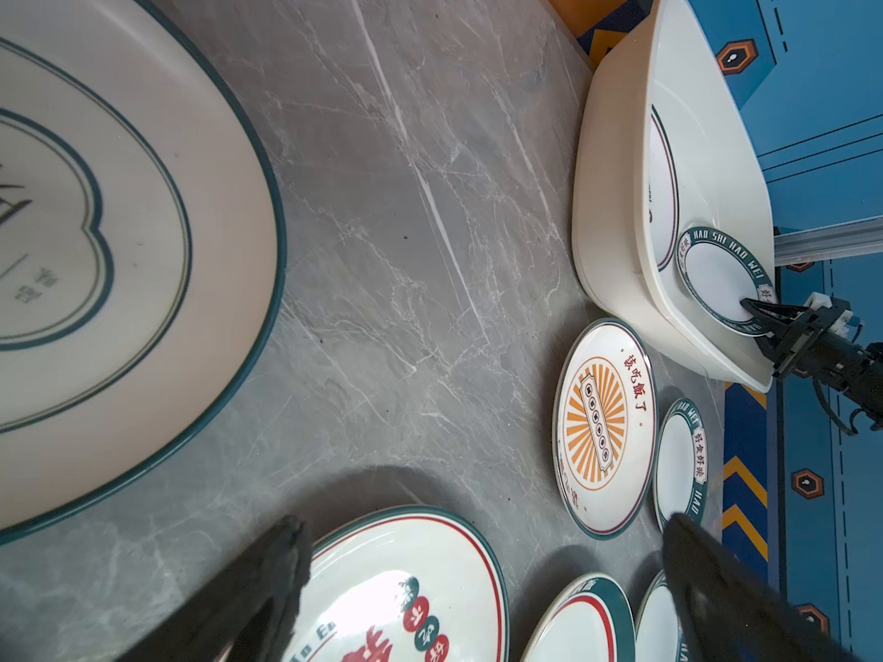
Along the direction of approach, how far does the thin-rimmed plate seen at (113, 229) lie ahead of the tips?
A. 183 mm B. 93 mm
B
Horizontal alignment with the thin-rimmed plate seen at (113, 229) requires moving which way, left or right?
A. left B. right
A
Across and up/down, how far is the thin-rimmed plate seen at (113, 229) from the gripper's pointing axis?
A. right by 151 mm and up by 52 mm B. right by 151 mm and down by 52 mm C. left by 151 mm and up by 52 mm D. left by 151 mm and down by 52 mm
C
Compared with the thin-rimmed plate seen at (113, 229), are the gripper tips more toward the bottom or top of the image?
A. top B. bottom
B
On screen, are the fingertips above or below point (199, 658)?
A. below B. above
B
